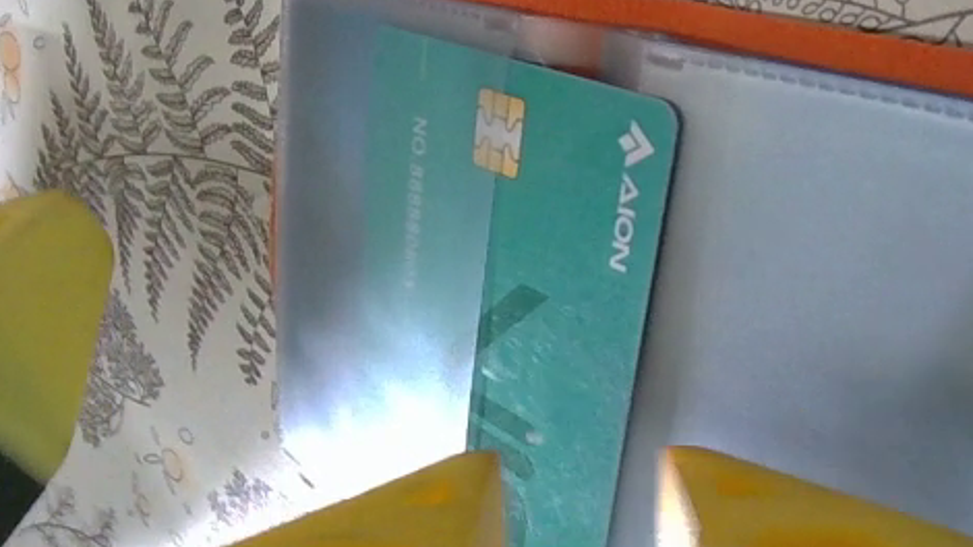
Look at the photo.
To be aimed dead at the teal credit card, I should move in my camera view up.
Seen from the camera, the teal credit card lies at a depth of 113 millimetres.
